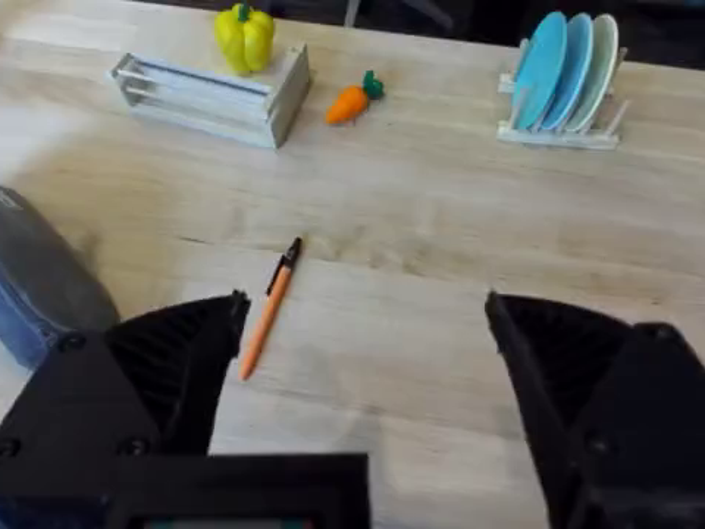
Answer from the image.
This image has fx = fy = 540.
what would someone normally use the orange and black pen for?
it's normally used for writing.

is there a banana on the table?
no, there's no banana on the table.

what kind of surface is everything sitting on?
a light wooden tabletop

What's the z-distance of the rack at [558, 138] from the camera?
57.3 centimeters

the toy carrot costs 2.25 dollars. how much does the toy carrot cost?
the toy carrot costs 2.25 dollars.

